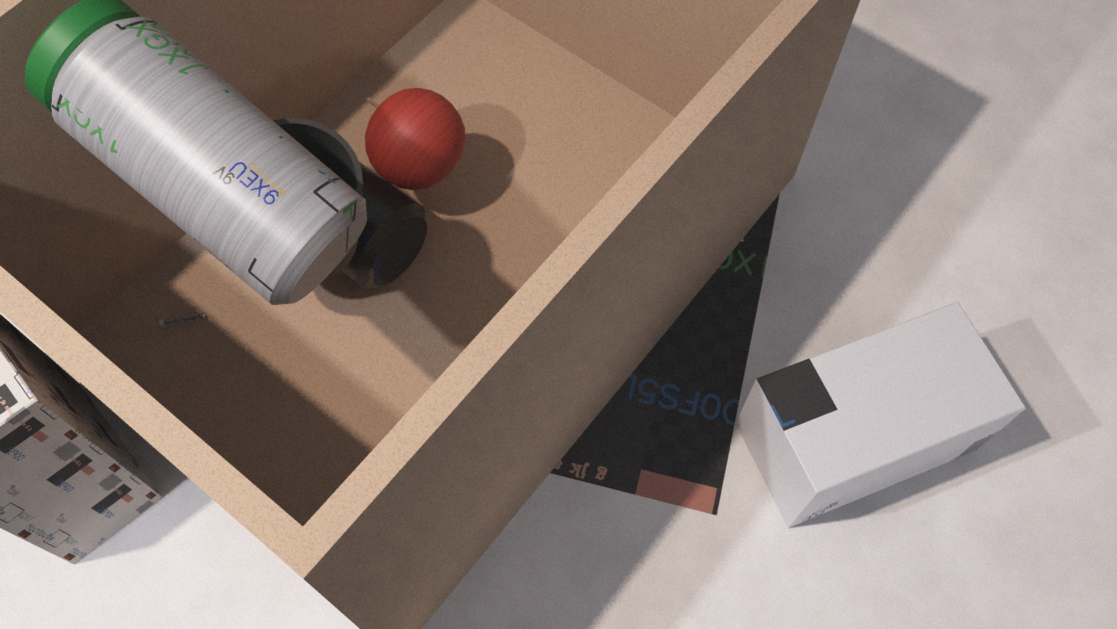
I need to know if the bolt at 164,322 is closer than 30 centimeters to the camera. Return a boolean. false
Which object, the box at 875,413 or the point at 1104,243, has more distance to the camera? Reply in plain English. The point at 1104,243 is further.
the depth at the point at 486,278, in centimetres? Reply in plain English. 64.6 centimeters.
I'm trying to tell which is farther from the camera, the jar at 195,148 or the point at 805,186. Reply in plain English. That's the point at 805,186.
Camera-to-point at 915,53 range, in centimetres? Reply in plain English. Approximately 73.0 centimeters.
